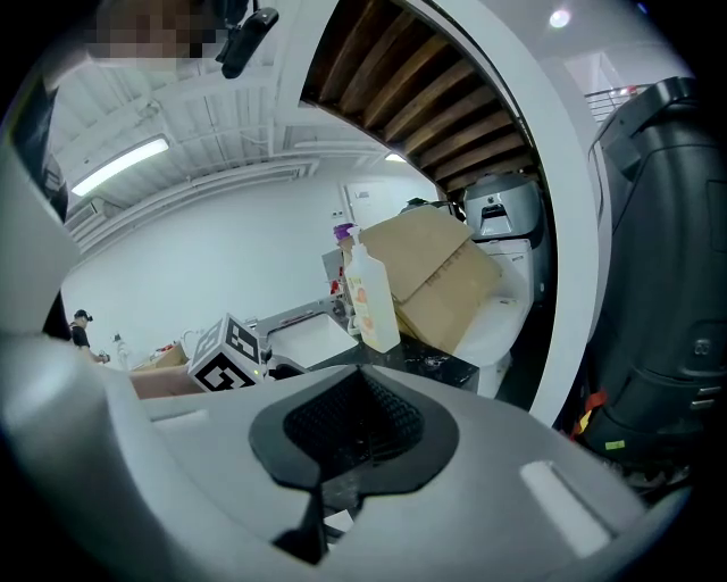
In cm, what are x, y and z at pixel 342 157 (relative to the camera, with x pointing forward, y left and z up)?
(270.5, 37.7, 235.1)

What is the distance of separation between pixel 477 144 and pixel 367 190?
2198 mm

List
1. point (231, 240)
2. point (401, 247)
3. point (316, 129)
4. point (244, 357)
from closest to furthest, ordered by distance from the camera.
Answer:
1. point (244, 357)
2. point (401, 247)
3. point (316, 129)
4. point (231, 240)

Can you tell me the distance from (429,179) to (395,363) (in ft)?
8.10

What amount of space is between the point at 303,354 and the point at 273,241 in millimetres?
2384

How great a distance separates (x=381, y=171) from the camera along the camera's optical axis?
128.82 inches

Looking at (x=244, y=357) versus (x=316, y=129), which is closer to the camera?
(x=244, y=357)

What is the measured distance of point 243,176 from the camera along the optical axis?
1921 mm

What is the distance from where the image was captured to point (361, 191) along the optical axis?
122.63 inches

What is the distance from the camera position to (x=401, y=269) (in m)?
0.48

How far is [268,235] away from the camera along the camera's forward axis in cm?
241.2

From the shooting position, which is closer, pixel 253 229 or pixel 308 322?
pixel 308 322

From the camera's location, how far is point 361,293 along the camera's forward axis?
15.19 inches

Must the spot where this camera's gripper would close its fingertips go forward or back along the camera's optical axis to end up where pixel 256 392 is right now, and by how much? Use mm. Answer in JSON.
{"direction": "back", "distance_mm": 43}

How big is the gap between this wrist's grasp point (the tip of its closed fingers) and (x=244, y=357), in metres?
0.14

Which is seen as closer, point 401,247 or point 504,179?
point 401,247

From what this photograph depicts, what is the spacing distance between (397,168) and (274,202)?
9.162 ft

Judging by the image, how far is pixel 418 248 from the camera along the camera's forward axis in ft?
1.77

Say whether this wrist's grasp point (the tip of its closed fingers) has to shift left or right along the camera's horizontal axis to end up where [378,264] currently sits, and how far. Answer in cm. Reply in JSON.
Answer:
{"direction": "right", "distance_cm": 4.3}

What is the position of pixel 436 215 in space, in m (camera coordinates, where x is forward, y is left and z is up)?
(0.704, -0.331, 0.315)

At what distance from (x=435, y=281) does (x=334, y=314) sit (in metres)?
0.49

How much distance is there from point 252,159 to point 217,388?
10.500ft

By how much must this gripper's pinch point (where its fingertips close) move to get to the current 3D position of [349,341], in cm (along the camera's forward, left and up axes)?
(44.5, 3.9, -13.4)

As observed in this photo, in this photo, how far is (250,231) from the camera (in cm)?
228.0

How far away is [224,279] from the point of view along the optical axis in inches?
84.31

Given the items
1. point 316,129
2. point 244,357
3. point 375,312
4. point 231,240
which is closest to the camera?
point 244,357

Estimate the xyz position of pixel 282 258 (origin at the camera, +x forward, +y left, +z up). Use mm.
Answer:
(2531, 1272, 422)
